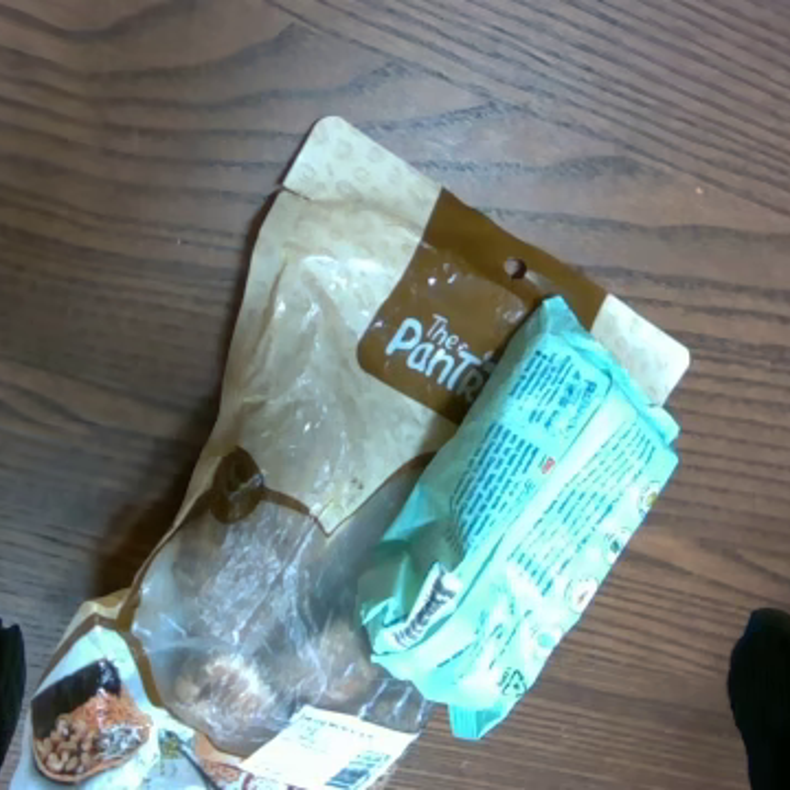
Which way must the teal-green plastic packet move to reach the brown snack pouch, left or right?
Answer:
left
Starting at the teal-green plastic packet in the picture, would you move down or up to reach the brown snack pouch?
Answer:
up
